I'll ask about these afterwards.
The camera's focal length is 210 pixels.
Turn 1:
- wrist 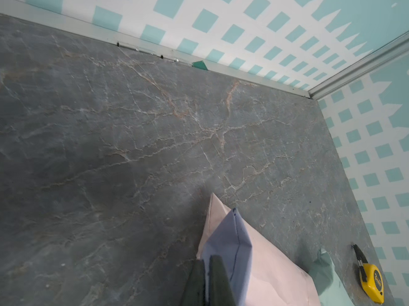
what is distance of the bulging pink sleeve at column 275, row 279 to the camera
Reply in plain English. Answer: The photo places the bulging pink sleeve at column 275, row 279 at a depth of 21.5 cm.
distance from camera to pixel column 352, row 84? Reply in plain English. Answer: Along the camera's viewing axis, pixel column 352, row 84 is 59.1 cm out.
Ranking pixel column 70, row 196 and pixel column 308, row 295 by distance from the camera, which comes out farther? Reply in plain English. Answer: In this photo, of pixel column 70, row 196 and pixel column 308, row 295, the more distant one is pixel column 308, row 295.
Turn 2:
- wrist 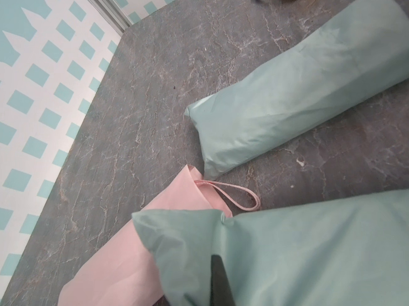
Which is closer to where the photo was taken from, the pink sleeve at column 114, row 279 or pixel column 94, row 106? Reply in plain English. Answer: Of the two, the pink sleeve at column 114, row 279 and pixel column 94, row 106, the one nearest the camera is the pink sleeve at column 114, row 279.
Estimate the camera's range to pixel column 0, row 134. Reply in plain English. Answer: As far as I can tell, pixel column 0, row 134 is 35.0 cm from the camera.
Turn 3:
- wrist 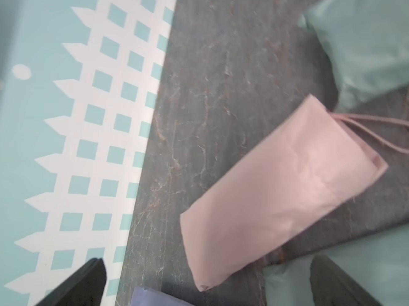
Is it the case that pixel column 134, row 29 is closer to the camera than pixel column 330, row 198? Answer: No
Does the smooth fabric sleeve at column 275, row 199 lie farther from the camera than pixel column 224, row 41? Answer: No
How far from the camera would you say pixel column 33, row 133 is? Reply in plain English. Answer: The camera sees pixel column 33, row 133 at a depth of 32.7 cm.
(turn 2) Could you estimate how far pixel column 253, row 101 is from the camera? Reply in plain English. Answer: The camera depth at pixel column 253, row 101 is 16.7 cm.
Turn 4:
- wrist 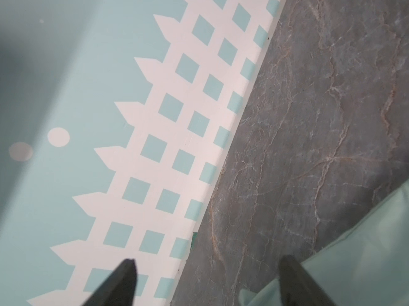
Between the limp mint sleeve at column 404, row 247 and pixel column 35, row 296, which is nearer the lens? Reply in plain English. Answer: Out of pixel column 35, row 296 and the limp mint sleeve at column 404, row 247, closest to the camera is the limp mint sleeve at column 404, row 247.
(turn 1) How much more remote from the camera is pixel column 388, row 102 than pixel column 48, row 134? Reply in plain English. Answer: Seen from the camera, pixel column 388, row 102 lies further off than pixel column 48, row 134 by about 36.6 cm.
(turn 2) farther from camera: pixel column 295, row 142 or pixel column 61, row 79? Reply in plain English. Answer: When pixel column 295, row 142 and pixel column 61, row 79 are compared by camera distance, the farther is pixel column 61, row 79.
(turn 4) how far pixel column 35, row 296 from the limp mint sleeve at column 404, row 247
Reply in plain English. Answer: The distance from pixel column 35, row 296 to the limp mint sleeve at column 404, row 247 is 35.8 cm.
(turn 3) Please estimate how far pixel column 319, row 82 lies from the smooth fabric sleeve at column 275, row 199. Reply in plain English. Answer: The distance from pixel column 319, row 82 to the smooth fabric sleeve at column 275, row 199 is 10.3 cm.
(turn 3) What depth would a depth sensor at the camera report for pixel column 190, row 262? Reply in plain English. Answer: The distance between the lens and pixel column 190, row 262 is 19.1 cm.
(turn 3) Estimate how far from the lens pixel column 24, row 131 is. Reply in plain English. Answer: Looking through the camera, pixel column 24, row 131 is about 32.1 cm away.
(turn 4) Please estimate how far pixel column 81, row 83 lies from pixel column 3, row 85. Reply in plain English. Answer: Pixel column 3, row 85 lies at a distance from pixel column 81, row 83 of about 7.0 cm.
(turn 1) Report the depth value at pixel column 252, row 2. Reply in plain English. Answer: The range from the camera to pixel column 252, row 2 is 29.2 cm.
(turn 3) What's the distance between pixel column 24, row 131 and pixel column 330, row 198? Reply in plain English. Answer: Between pixel column 24, row 131 and pixel column 330, row 198, the distance is 40.7 cm.
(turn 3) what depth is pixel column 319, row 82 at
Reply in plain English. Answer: Along the camera's viewing axis, pixel column 319, row 82 is 17.5 cm out.
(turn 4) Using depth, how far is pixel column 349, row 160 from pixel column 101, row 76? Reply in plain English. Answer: The distance of pixel column 349, row 160 from pixel column 101, row 76 is about 27.6 cm.
